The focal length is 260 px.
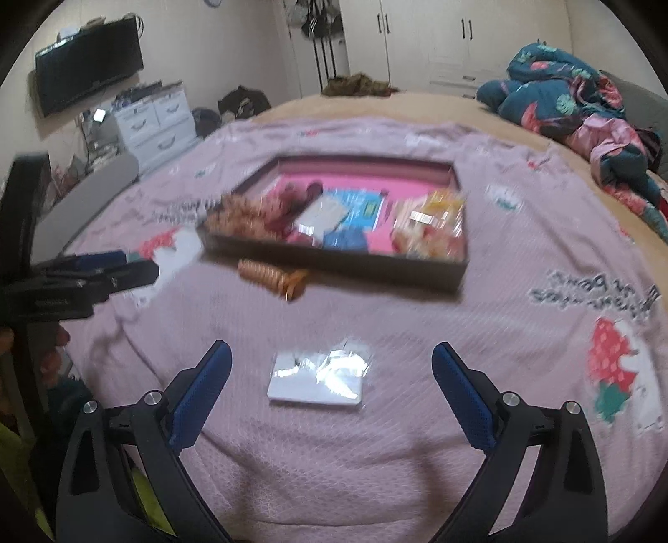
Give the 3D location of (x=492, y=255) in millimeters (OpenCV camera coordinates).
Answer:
(171, -20, 234)

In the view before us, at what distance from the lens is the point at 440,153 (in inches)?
16.74

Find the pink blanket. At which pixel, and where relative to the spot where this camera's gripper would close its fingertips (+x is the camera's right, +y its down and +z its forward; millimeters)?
[376, 468], offset (26, 80, -9)

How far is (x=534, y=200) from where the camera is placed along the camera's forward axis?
0.284 m

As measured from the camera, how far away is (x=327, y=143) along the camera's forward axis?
1.621 ft

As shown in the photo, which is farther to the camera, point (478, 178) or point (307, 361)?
point (478, 178)

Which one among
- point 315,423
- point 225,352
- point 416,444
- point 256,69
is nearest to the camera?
point 225,352

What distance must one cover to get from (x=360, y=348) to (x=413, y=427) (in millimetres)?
74

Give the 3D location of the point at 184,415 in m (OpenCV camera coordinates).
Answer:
(-0.046, 0.045, 0.062)

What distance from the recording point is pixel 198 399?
7.3 cm

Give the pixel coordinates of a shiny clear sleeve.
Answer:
[320, 378]

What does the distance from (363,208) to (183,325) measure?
9.97 inches

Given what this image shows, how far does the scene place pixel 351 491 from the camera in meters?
0.109

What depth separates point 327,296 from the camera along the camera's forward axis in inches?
9.15

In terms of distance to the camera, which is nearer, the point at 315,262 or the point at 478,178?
the point at 315,262

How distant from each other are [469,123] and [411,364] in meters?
0.888

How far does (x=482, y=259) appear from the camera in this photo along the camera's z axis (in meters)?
0.236

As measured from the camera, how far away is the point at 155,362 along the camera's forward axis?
0.622 ft

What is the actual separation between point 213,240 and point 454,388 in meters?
0.283
